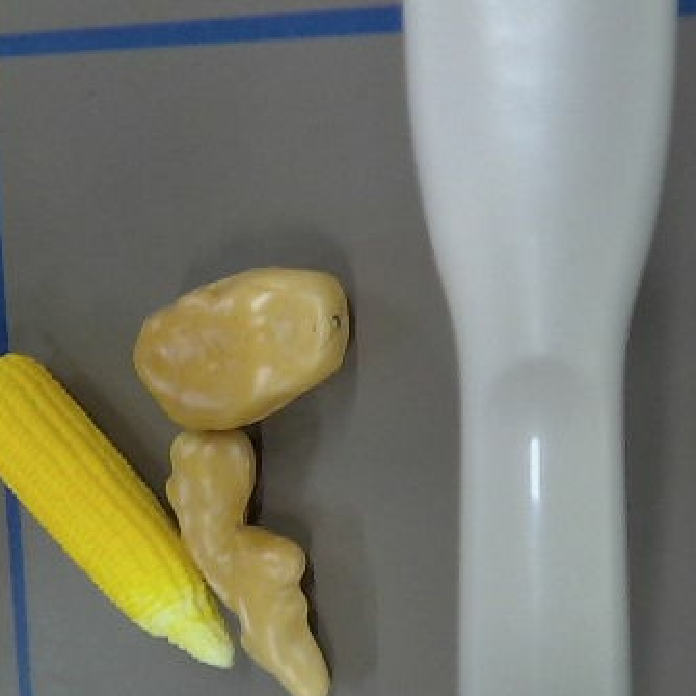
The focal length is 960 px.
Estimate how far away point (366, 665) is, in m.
0.432
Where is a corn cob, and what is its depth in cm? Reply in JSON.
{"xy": [46, 449], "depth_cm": 43.9}
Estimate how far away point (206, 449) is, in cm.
41.7
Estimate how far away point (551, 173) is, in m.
0.150
